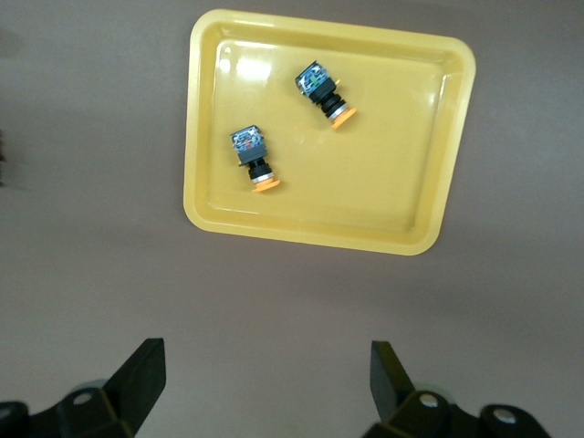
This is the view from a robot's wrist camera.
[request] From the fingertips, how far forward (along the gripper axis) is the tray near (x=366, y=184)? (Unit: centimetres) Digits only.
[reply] 31.5
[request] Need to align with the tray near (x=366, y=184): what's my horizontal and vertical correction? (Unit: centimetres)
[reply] right 10.9; up 7.1
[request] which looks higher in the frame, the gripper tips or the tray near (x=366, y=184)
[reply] the tray near (x=366, y=184)
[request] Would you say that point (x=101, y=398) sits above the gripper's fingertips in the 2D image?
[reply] no
